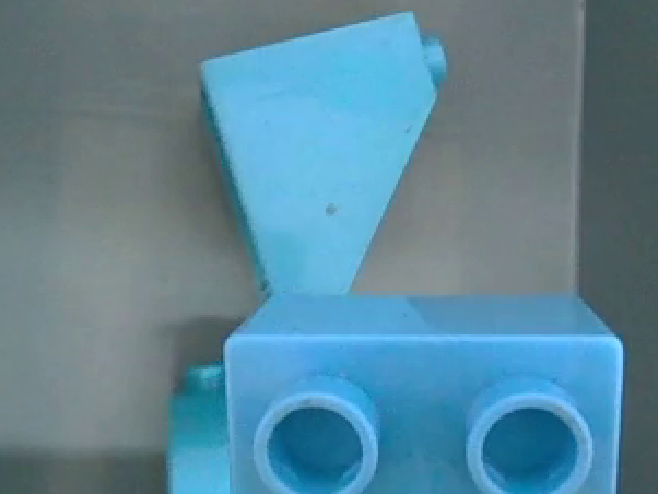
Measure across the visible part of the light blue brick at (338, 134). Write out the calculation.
Real size ≈ 3.7 cm
Edges: (314, 36), (367, 250)
Apparent size = √((367 - 314)² + (250 - 36)²) = 220 px
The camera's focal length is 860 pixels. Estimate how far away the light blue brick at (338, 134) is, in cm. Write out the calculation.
Depth = focal length × real size / apparent size = 860 × 3.7 / 220 = 14.5 cm
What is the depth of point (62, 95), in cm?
16.7
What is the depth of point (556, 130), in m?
0.190
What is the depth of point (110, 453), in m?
0.174
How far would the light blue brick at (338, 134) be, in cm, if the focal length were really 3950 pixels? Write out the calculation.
Depth = focal length × real size / apparent size = 3950 × 3.7 / 220 = 66.4 cm
